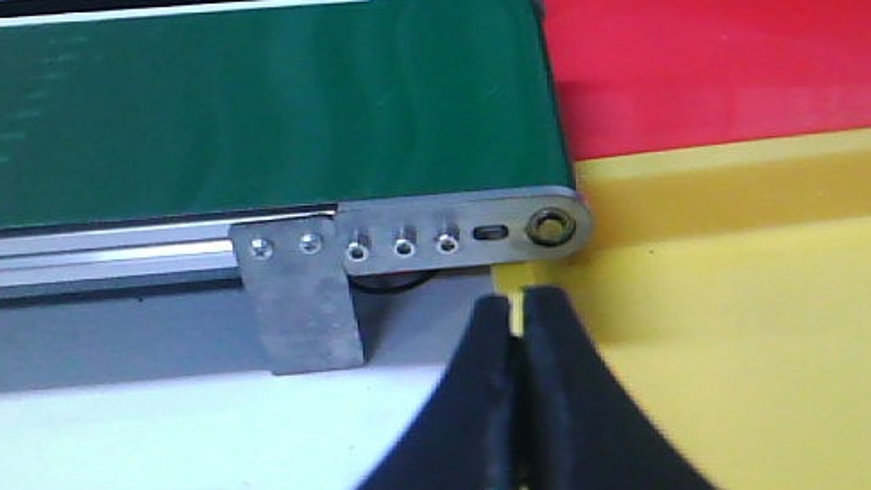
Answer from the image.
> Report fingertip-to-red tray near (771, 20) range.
434 millimetres
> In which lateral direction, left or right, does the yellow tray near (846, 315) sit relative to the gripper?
Right
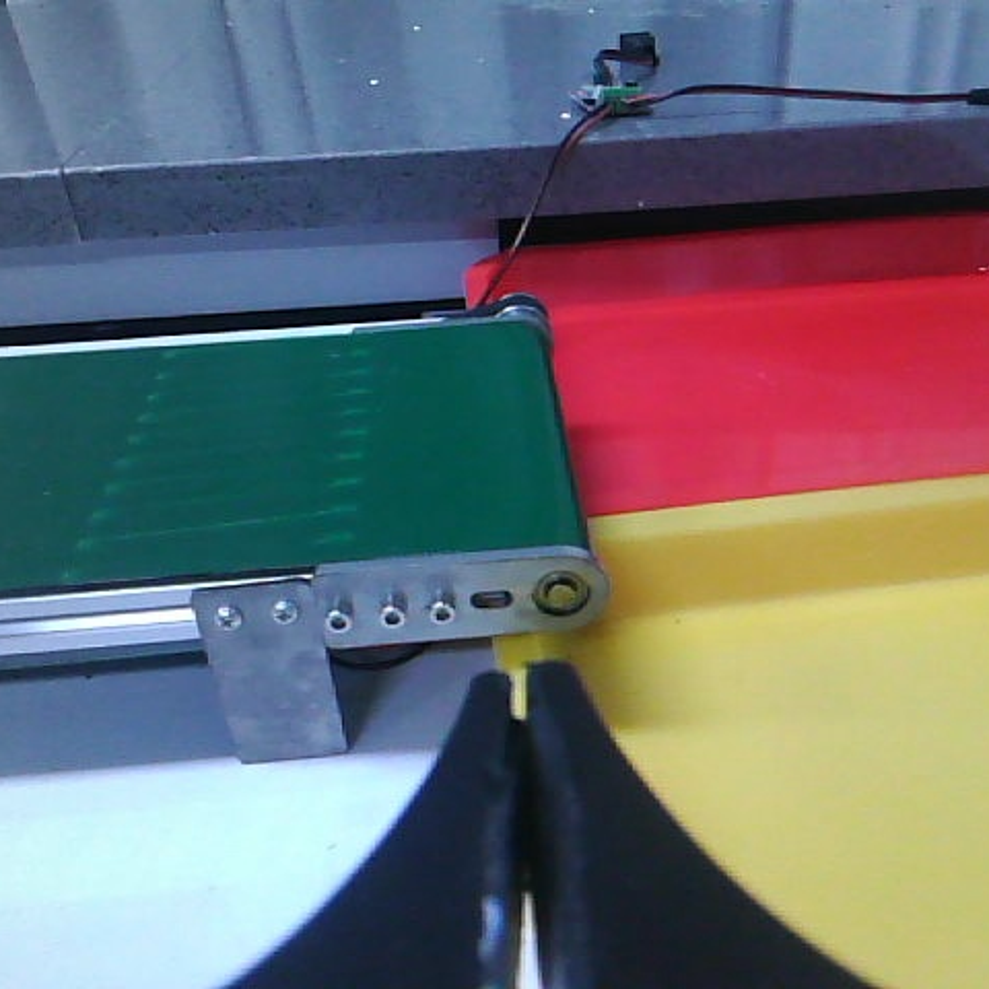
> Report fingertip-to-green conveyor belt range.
264 millimetres
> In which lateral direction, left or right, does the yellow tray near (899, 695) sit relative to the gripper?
Right
